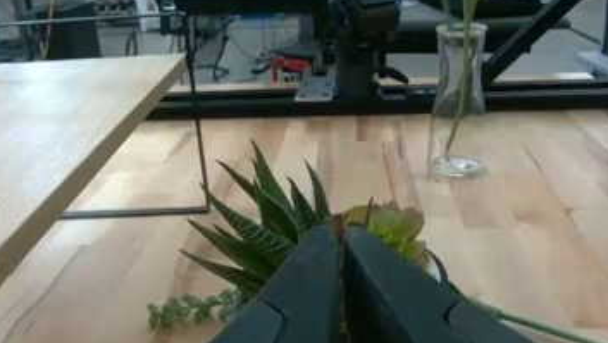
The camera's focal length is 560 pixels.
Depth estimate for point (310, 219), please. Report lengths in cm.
30.8 cm
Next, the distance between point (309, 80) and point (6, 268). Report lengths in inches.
27.5 in
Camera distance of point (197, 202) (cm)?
57.0 cm
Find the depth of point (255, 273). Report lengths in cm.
30.3 cm
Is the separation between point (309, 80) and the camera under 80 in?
yes
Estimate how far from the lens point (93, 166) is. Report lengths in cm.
28.0 cm
